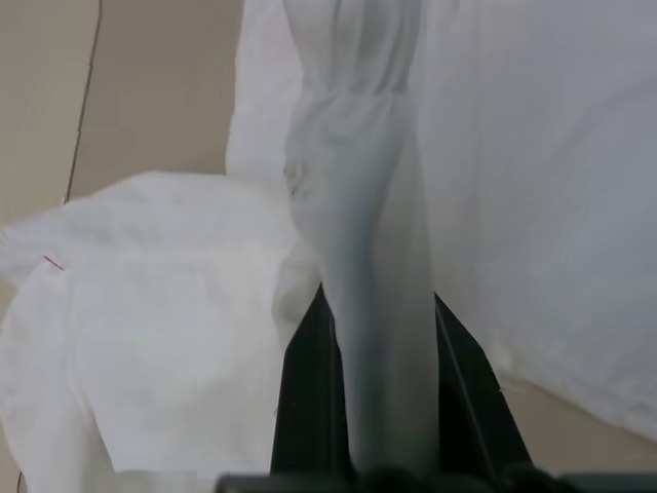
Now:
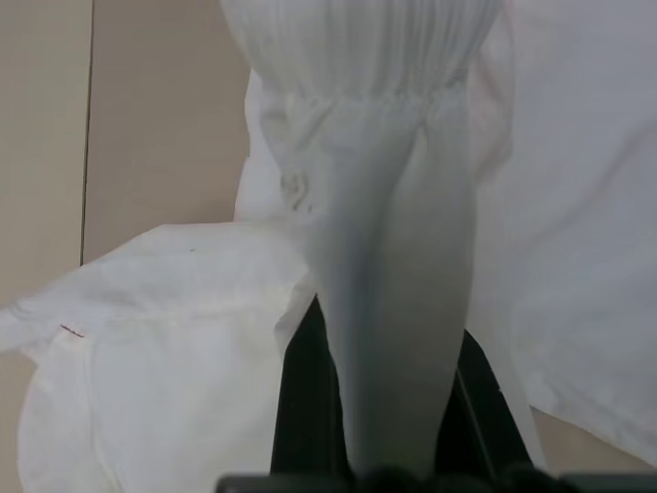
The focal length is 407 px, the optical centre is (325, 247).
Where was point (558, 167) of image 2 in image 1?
[512, 158]
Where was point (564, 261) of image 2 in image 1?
[506, 240]
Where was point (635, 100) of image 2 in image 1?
[585, 105]
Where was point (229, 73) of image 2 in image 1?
[226, 43]
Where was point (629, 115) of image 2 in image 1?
[578, 118]
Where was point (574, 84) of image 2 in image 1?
[534, 86]
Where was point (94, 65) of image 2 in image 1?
[99, 22]
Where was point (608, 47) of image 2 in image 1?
[567, 57]
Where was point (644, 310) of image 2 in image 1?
[568, 288]
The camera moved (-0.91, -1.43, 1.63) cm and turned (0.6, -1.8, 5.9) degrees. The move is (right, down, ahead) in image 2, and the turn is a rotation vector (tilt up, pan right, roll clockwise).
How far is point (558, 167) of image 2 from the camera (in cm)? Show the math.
In image 1: (512, 158)
Lens distortion: small
With the camera's turn undone = (512, 158) rotated by (-0.6, 1.8, -5.9) degrees = (517, 142)
Shift in x = 517 - 558 = -41 px
Pixels from centre = 517 - 325 = 192 px
Depth = (focal length * move right - pixels from centre * move ahead) / shift = (407 * (-0.91) - 192 * 1.63) / (-41) = (-370.37 - 312.96) / (-41) = -683.33 / (-41) = 16.7 cm
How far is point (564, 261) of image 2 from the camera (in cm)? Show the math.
In image 1: (506, 240)
Lens distortion: small
With the camera's turn undone = (506, 240) rotated by (-0.6, 1.8, -5.9) degrees = (520, 225)
Shift in x = 520 - 564 = -44 px
Pixels from centre = 520 - 325 = 195 px
Depth = (focal length * move right - pixels from centre * move ahead) / shift = (407 * (-0.91) - 195 * 1.63) / (-44) = (-370.37 - 317.85) / (-44) = -688.22 / (-44) = 15.6 cm
